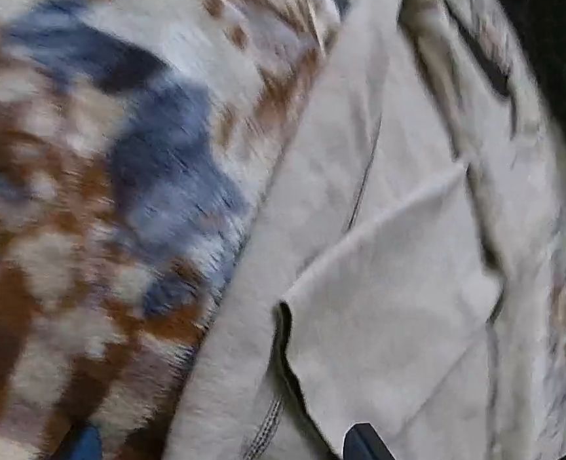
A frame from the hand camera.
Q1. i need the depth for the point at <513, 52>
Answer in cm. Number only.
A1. 53.4

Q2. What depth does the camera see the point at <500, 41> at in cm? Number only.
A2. 47.8

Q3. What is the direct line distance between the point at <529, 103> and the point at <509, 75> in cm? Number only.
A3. 10.6

